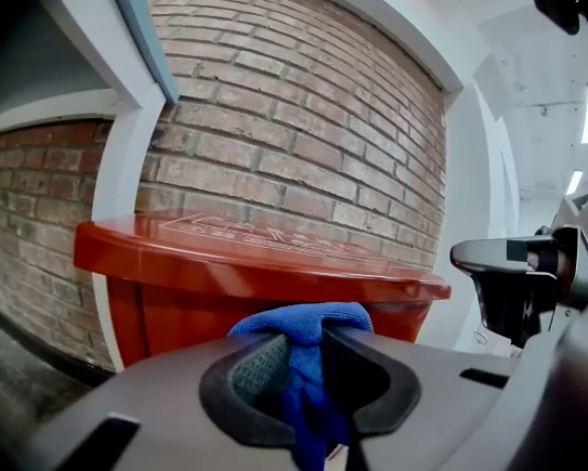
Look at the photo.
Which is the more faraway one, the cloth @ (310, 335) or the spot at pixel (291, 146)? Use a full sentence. Of the cloth @ (310, 335) and the spot at pixel (291, 146), the more distant from the viewpoint is the spot at pixel (291, 146).
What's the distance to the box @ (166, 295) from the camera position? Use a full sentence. Along the camera's viewing axis, the box @ (166, 295) is 76 mm out.
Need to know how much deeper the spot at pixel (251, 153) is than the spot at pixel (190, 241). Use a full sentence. Relative to the spot at pixel (190, 241), the spot at pixel (251, 153) is further back by 212 mm.
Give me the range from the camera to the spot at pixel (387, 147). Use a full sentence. The range from the camera to the spot at pixel (387, 147) is 405 mm.
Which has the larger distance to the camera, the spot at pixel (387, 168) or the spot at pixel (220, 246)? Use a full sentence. In terms of distance to the camera, between the spot at pixel (387, 168) and the spot at pixel (220, 246) the larger belongs to the spot at pixel (387, 168).
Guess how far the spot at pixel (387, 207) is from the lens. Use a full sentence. Looking through the camera, the spot at pixel (387, 207) is about 421 mm away.
